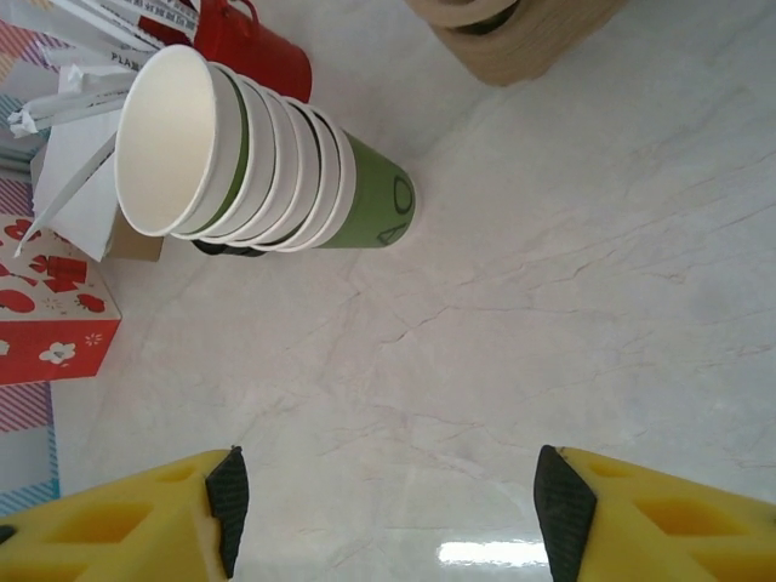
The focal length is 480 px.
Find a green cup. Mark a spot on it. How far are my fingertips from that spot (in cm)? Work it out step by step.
Where the fingertips would meet: at (389, 472), depth ≈ 9.3 cm
Green cup: at (378, 221), depth ≈ 31.8 cm
Forward = object depth - fingertip depth = 31.8 - 9.3 = 22.5 cm
Right of the fingertips ≈ -0.4 cm
Down from the fingertips ≈ -8.3 cm
Straight-line distance = √(forward² + right² + down²) = √(22.5² + (-0.4)² + (-8.3)²) = 24.0 cm
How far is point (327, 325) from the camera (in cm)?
41.3
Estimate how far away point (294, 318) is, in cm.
43.7
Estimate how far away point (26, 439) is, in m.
0.747
